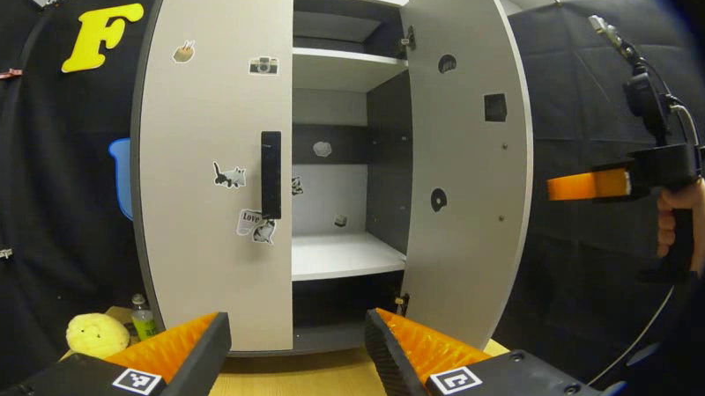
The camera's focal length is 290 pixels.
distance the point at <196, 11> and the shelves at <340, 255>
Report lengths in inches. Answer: About 25.3 inches
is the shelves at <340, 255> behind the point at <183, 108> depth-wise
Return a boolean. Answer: True
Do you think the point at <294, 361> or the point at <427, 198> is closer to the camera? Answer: The point at <427, 198>
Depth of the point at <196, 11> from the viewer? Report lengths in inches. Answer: About 13.3 inches
